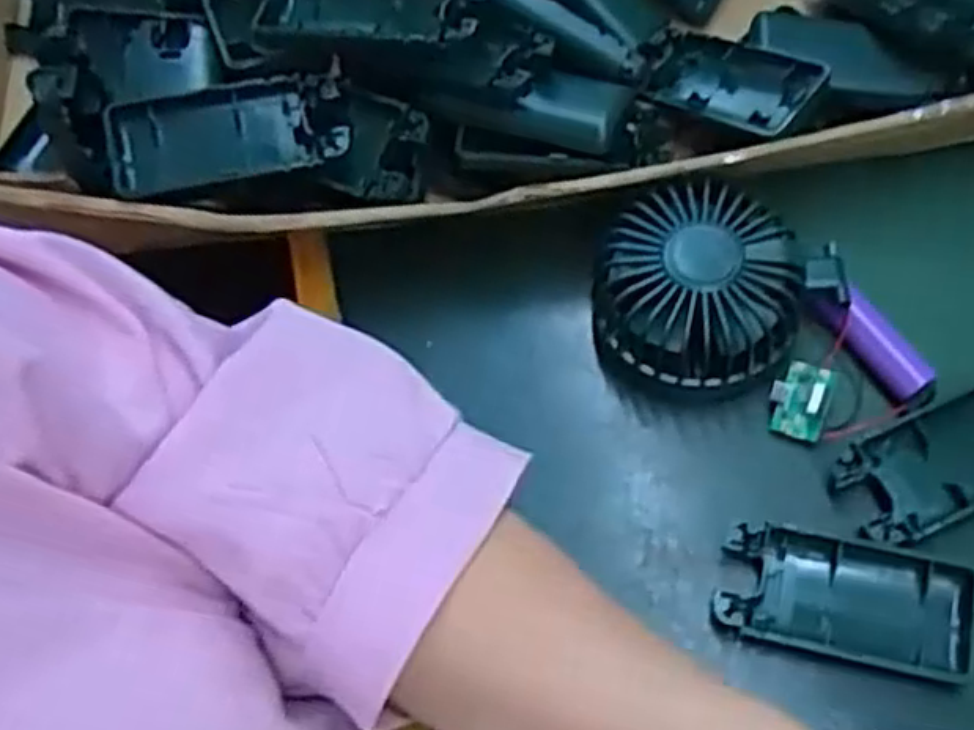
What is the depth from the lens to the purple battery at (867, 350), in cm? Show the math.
Edge pixels: (809, 292), (911, 401)
Physical span across the line of sight ~ 6.3 cm
Span in the image = sqrt((911 - 809)**2 + (401 - 292)**2) = 149 px
Focal length ~ 1010 px
Depth = focal length * physical span / span in the image = 1010 * 6.3 / 149 = 42.7 cm
